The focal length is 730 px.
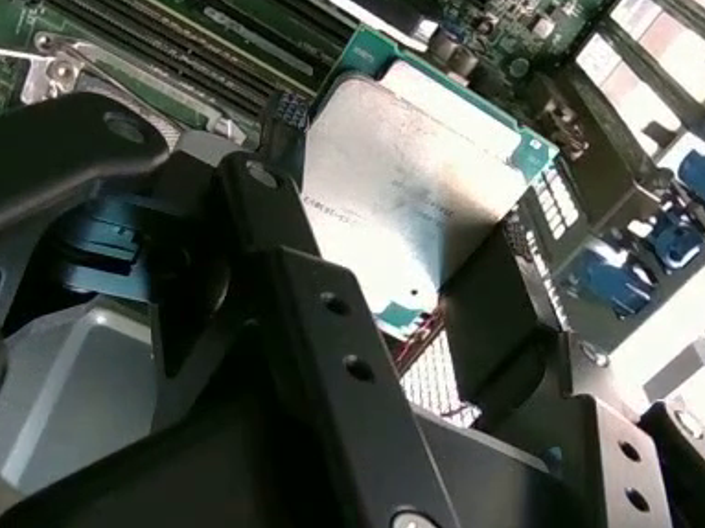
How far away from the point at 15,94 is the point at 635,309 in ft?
0.89

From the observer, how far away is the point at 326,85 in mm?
143

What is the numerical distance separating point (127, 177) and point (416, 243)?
7.3cm

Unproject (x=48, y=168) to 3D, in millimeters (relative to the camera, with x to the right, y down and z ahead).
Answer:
(-38, -12, 92)

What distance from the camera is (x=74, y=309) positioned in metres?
0.10

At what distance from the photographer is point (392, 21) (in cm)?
23.8

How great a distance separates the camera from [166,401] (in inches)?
4.12

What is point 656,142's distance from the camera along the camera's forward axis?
0.764ft

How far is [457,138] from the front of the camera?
147 millimetres

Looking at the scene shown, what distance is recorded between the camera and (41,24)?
0.31 m

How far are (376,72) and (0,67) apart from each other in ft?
0.79

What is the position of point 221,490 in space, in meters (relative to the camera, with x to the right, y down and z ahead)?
(-0.013, 0.022, 0.069)

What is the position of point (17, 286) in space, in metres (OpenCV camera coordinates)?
(-0.043, 0.003, 0.092)

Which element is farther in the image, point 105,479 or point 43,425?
point 43,425

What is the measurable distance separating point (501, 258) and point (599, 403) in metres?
0.05

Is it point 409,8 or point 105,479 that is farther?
point 409,8

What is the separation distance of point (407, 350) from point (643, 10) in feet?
0.60

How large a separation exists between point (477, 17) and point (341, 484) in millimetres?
272

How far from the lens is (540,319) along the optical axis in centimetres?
13.6

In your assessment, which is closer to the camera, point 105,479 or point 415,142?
point 105,479

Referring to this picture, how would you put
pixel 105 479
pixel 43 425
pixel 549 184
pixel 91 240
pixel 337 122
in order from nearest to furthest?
pixel 105 479 < pixel 91 240 < pixel 337 122 < pixel 549 184 < pixel 43 425

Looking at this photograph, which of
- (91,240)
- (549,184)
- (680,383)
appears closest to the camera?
(91,240)

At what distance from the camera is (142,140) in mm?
109
